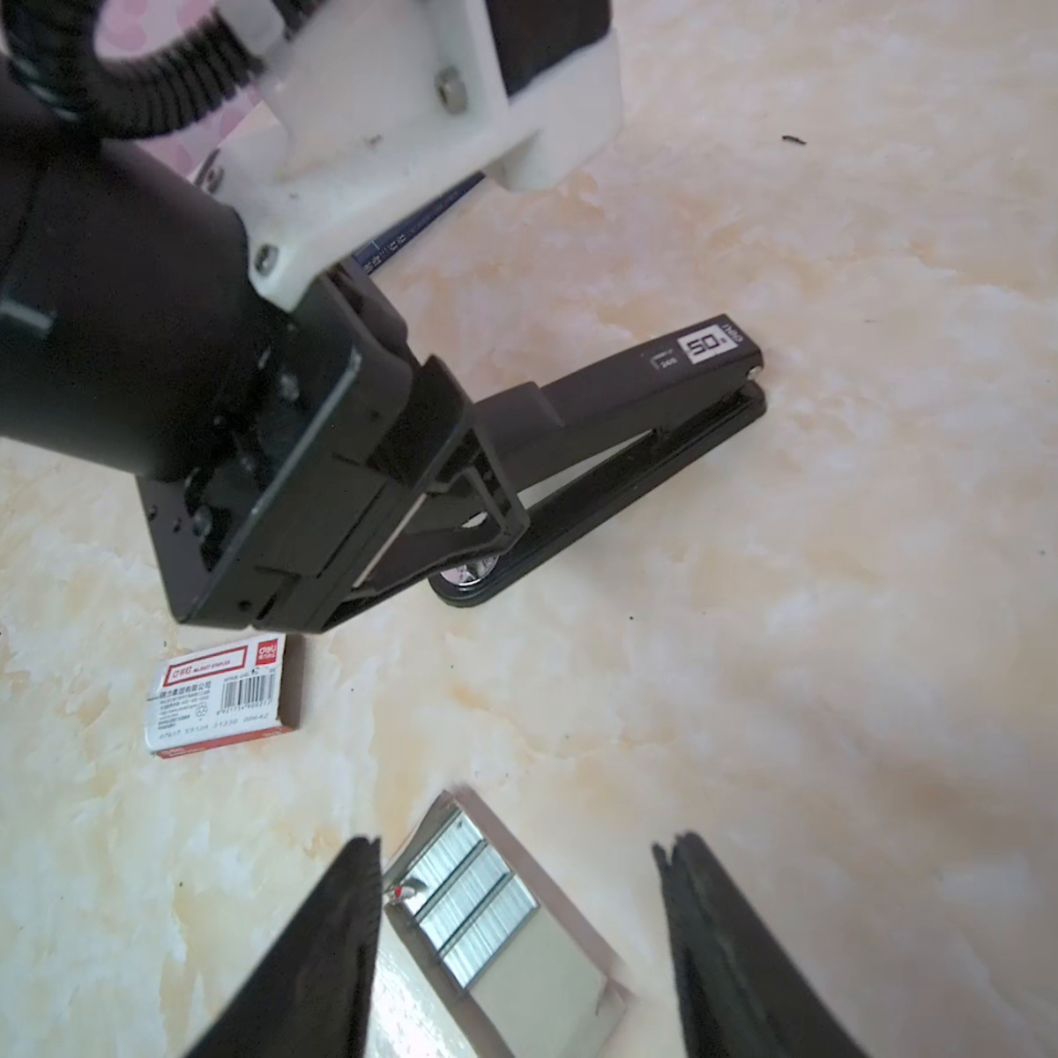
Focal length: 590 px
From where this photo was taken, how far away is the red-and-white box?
25 centimetres
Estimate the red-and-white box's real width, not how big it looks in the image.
4 centimetres
